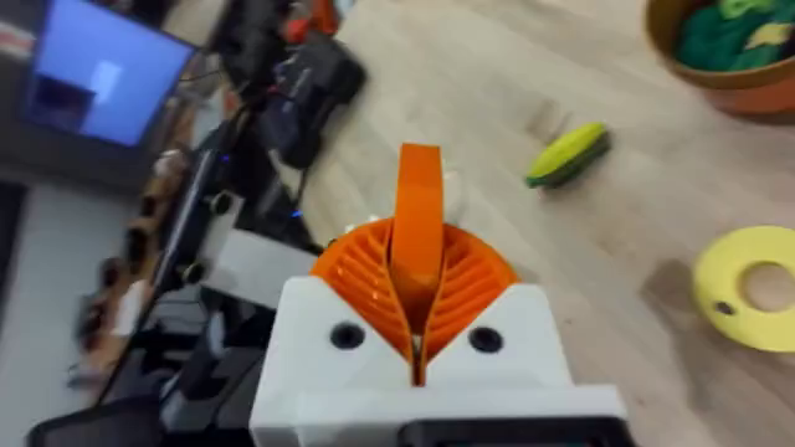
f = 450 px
- Give me the range from the camera to the yellow-green vegetable. (Unit: m)
- roughly 0.459 metres
- How long is the yellow-green vegetable physically, in m?
- roughly 0.096 metres
- What's the actual width across the yellow-green vegetable, in m?
- roughly 0.041 metres
